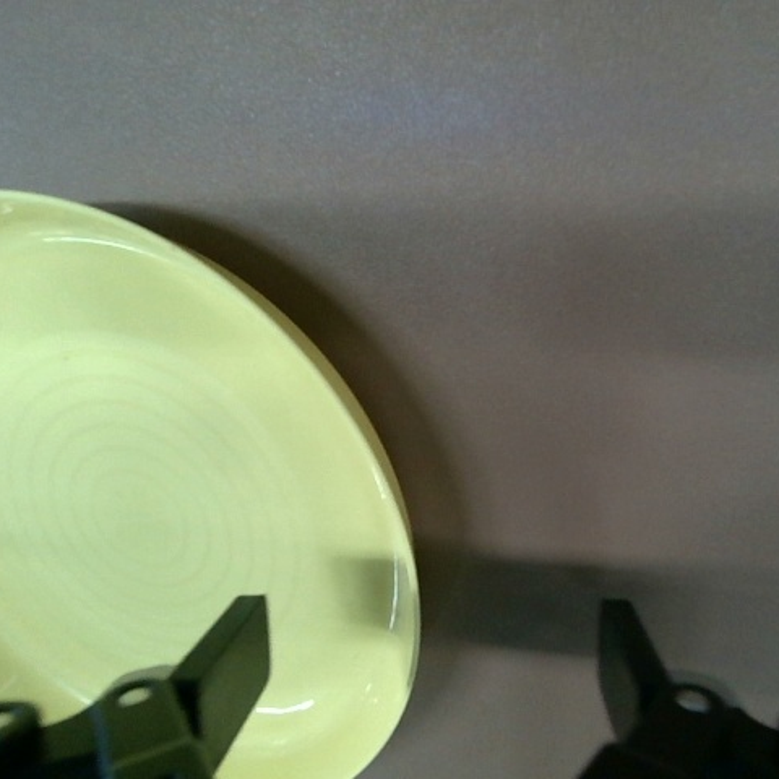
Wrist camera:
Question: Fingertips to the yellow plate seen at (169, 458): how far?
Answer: 0.084 m

